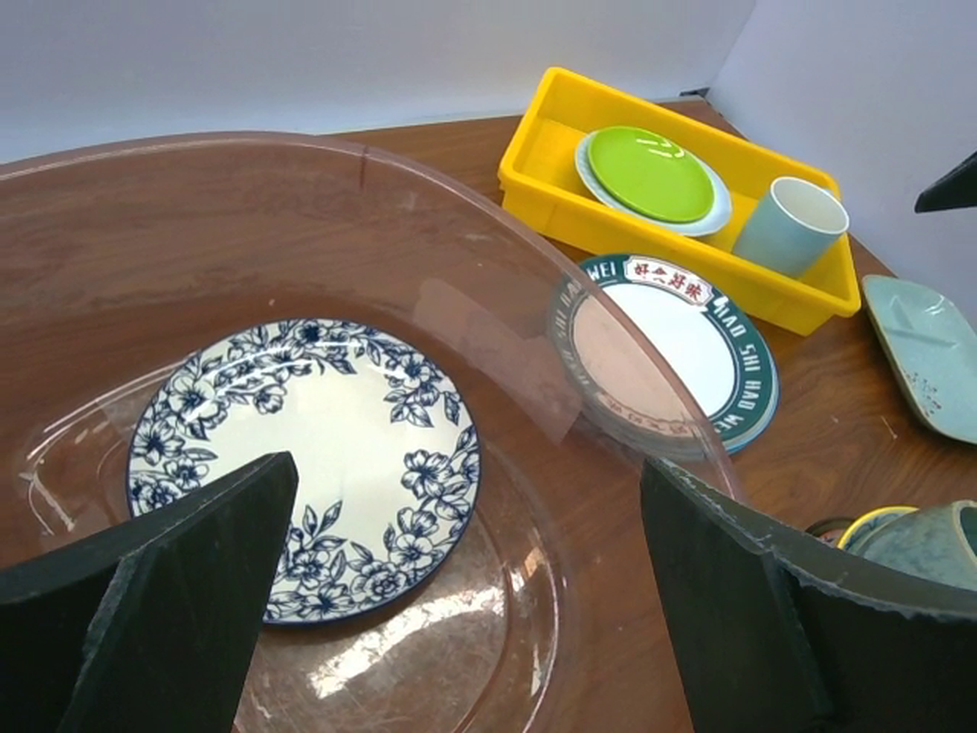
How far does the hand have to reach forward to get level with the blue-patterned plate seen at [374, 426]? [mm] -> 170 mm.
